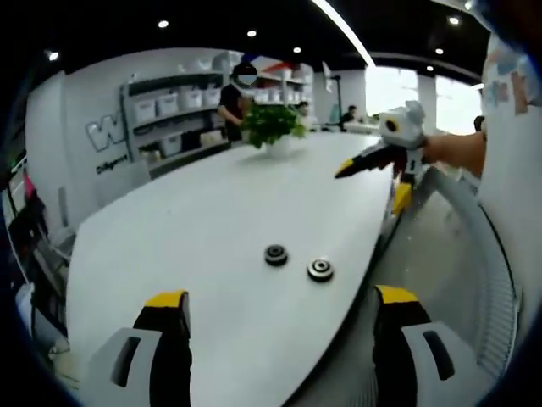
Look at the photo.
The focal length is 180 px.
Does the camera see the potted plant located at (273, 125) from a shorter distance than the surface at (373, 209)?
No
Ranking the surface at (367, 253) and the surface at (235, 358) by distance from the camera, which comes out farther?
surface at (367, 253)
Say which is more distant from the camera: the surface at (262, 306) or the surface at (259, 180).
surface at (259, 180)
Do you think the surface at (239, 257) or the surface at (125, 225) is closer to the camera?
surface at (239, 257)
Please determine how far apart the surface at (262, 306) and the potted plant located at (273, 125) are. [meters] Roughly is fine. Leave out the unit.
0.81
